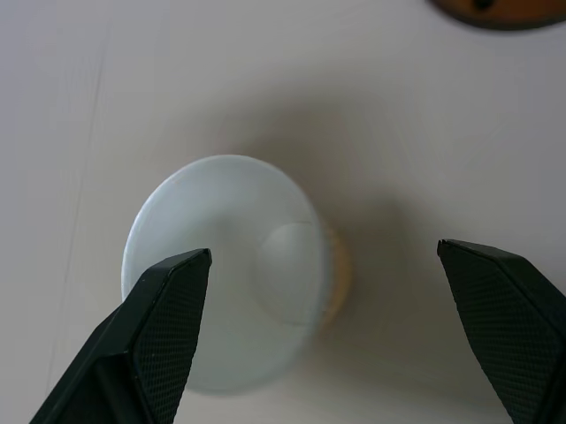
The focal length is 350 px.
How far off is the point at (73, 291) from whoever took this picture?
~25.4 cm
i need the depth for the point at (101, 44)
~27.6 cm
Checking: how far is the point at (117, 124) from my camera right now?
~25.8 cm
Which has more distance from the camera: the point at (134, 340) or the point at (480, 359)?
The point at (480, 359)
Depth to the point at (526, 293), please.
~6.7 cm
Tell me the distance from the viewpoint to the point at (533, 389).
~6.5 cm
